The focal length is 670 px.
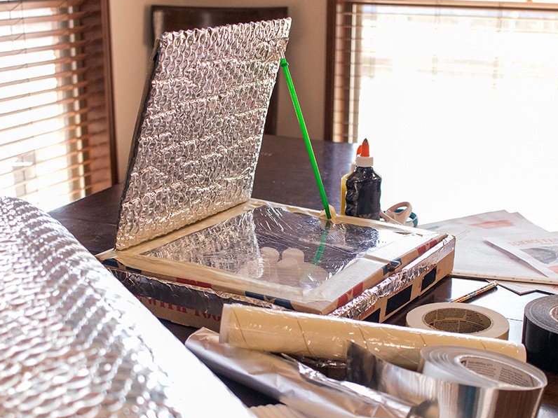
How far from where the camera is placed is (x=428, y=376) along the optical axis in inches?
21.5

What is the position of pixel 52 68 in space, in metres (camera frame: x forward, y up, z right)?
(2.91, 0.61, -0.99)

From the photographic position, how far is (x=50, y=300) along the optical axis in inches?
17.0

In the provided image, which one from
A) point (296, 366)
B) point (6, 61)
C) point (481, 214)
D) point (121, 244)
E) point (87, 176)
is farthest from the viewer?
point (87, 176)

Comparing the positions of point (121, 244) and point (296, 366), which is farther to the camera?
point (121, 244)

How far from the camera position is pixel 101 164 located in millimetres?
3200

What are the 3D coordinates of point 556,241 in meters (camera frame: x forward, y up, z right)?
(1.33, -0.06, 0.54)

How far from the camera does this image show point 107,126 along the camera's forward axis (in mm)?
3132

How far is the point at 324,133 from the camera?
3.56 meters

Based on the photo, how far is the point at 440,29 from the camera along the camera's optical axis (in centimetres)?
324

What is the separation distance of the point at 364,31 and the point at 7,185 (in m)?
1.88

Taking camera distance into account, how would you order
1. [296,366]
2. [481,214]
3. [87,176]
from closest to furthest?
[296,366]
[481,214]
[87,176]

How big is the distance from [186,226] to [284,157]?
0.89 meters

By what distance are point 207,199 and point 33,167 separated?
1932 millimetres

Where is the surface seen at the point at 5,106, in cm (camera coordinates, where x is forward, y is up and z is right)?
(269, 41, -110)

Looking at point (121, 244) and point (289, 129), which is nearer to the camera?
point (121, 244)

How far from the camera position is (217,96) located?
1.09 metres

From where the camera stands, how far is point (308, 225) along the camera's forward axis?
45.4 inches

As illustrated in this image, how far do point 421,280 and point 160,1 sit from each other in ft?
9.22

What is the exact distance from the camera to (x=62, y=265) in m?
0.50

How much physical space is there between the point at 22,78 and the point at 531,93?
7.46 ft

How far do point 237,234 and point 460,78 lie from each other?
2.48 metres
